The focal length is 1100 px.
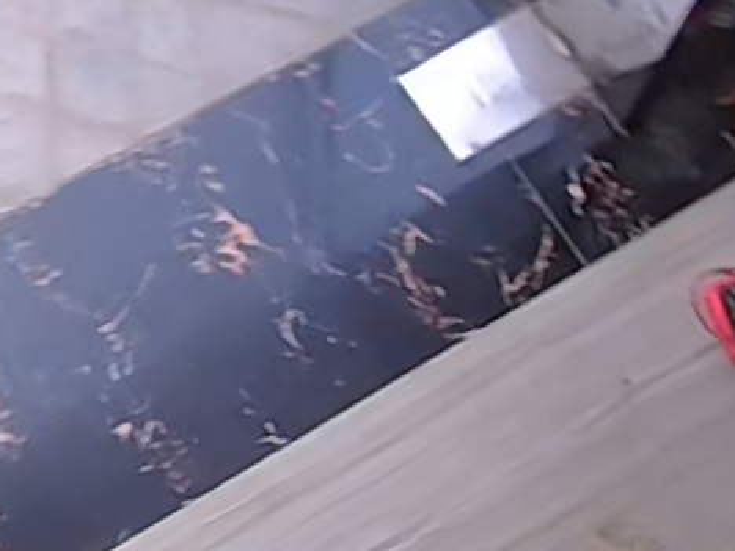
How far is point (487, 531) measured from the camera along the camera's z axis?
3.833 ft

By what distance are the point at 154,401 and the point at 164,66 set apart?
0.446 m

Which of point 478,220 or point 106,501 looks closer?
point 106,501

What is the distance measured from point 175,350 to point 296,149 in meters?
0.282

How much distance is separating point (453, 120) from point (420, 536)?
49.8cm

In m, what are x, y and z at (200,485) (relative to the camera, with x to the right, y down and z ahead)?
(-0.181, 0.225, 1.182)

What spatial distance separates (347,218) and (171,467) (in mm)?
350

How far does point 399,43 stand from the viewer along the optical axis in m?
1.366

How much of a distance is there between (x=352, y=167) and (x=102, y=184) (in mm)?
297

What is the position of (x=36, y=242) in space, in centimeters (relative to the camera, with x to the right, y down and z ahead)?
(-38.4, -3.8, 124.9)

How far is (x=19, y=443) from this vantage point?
1180 millimetres

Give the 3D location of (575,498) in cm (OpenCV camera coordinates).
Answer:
(22.0, 23.7, 119.8)

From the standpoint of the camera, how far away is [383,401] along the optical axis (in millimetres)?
1200

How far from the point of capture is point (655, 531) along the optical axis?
47.06 inches

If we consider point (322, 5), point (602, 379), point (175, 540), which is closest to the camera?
point (175, 540)

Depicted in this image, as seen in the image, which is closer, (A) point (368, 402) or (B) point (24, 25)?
(A) point (368, 402)

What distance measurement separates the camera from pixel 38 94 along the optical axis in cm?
135.7

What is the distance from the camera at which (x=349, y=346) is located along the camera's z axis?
4.079ft

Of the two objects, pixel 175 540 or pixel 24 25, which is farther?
pixel 24 25

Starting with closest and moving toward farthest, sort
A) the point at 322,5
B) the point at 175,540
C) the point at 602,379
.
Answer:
1. the point at 175,540
2. the point at 602,379
3. the point at 322,5

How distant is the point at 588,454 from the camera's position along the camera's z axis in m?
1.220

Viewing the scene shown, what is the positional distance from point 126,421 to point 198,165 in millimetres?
314

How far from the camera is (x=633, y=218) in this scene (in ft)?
4.386
